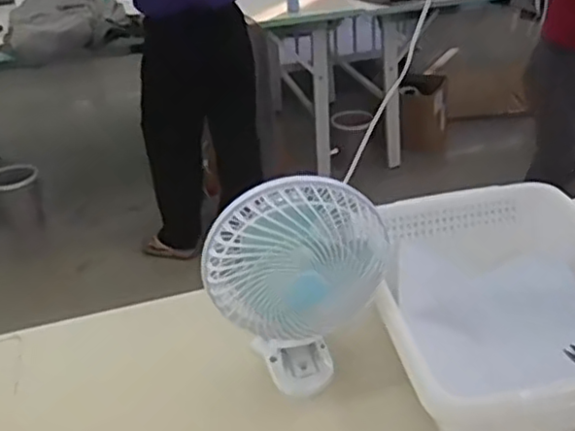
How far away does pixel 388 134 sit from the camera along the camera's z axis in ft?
8.776

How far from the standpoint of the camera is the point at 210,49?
6.775ft

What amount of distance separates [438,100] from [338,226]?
2198mm

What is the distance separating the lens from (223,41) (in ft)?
6.750

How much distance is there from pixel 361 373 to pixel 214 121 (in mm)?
1488

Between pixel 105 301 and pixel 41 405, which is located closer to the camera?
pixel 41 405

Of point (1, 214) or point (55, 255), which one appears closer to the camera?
point (55, 255)

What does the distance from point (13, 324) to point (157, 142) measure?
0.722 metres

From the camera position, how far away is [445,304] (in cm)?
92.0

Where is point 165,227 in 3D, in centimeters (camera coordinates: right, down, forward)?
(-41.9, 4.3, 237.0)

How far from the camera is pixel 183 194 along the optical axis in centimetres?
234.9

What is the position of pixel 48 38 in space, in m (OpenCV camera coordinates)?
(-0.722, -0.539, 2.123)

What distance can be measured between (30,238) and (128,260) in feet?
1.645

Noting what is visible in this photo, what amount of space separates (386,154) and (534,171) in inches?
23.24

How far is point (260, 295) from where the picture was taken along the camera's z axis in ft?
2.465

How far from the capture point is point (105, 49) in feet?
7.095

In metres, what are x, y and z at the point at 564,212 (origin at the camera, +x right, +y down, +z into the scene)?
(0.404, -0.005, 0.936)

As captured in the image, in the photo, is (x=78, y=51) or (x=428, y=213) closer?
(x=428, y=213)

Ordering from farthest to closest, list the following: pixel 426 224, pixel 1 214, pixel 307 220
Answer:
pixel 1 214
pixel 426 224
pixel 307 220

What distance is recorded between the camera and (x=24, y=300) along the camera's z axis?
7.132ft

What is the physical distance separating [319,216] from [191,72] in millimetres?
1512

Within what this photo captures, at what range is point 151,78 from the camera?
2.138 metres

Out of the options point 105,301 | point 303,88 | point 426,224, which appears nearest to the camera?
point 426,224
